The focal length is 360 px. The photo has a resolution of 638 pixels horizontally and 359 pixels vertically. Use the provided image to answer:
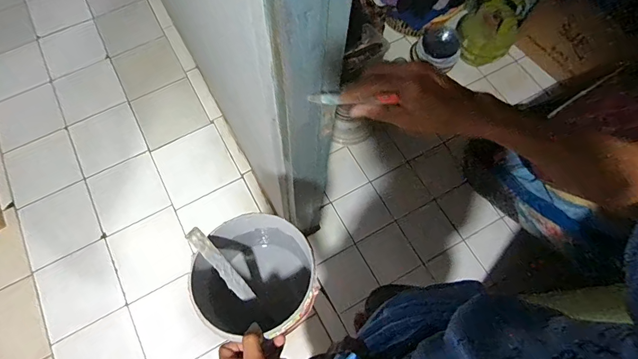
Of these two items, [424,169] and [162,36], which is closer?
[424,169]

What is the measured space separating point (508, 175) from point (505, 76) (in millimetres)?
850

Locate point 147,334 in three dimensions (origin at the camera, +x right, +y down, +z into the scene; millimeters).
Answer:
(-651, 585, 1336)

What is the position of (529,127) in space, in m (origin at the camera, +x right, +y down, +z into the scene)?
(0.675, -0.168, 1.203)

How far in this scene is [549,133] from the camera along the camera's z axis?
45.32 inches

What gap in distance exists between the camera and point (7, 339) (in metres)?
1.302

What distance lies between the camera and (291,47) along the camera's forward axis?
1.521ft

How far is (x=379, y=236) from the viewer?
1519 millimetres

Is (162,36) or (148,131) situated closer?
(148,131)

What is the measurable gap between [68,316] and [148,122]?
880 mm

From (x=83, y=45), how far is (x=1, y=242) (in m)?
1.062

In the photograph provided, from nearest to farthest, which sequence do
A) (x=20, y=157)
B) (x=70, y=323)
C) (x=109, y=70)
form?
(x=70, y=323)
(x=20, y=157)
(x=109, y=70)

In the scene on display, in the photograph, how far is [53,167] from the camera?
1.579 m

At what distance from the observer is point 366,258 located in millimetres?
1479

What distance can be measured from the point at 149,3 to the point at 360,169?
145.0 cm

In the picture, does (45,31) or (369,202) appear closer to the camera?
(369,202)

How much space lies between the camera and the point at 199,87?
1741 millimetres

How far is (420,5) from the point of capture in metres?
1.700

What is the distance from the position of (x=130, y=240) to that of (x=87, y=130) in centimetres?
61.5

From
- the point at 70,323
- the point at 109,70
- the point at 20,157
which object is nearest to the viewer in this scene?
the point at 70,323

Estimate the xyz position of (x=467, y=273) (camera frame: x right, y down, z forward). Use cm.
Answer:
(57.8, 36.7, 145.2)

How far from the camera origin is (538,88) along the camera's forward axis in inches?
71.76

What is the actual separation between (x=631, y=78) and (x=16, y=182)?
2146mm
